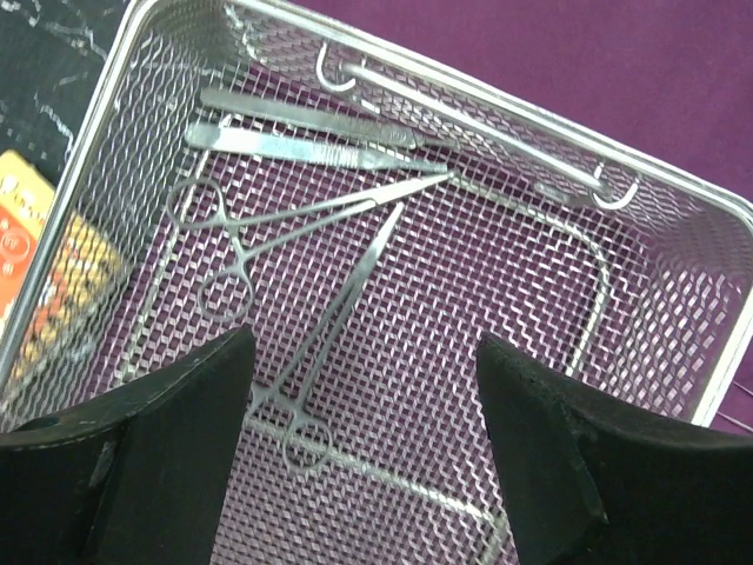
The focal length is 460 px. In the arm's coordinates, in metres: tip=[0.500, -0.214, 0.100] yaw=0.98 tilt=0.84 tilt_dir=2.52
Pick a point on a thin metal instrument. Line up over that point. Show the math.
Thin metal instrument: pixel (202, 135)
Spot straight below the gripper: (360, 318)
Offset right in the image ~ -0.076 m
Offset up in the image ~ 0.089 m
Image right, in the arm's axes = (cos(yaw), sin(yaw)) = (cos(0.98), sin(0.98)) = (0.557, 0.830)
Image up, in the arm's axes = (-sin(yaw), cos(yaw)) = (-0.830, 0.557)
Move = offset right * image right + offset up * image up = -0.076 * (0.557, 0.830) + 0.089 * (-0.830, 0.557) = (-0.116, -0.014) m
Goal = tip + move = (0.500, -0.214) + (-0.116, -0.014) = (0.384, -0.228) m
Distance to move = sqrt((-0.116)**2 + (-0.014)**2) = 0.117 m
Lined up before moving (within 0.02 m)? 0.117 >= 0.02, so no
